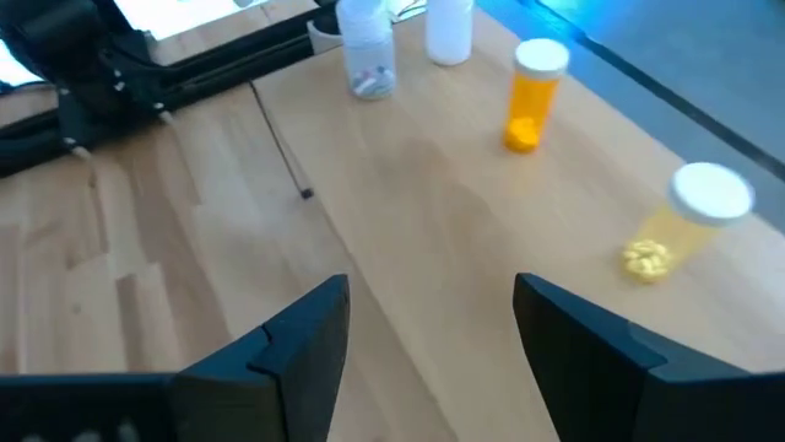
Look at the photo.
From the hand camera's perspective, the orange-yellow bottle at pixel <541, 53> is offset from the gripper centerline by 66 mm up.
The lateral and vertical move bringing the gripper in line with the yellow bottle at pixel <709, 194> is 105 mm to the right and 14 mm up.
The gap between the jaw tips and the white bottle at pixel <443, 19> is about 225 mm.
Ignoring sideways offset, the orange-yellow bottle at pixel <541, 53> is ahead of the fingertips along the gripper's axis by 122 mm.
The fingertips would draw level with the yellow bottle at pixel <709, 194> after a forward move of 46 mm.
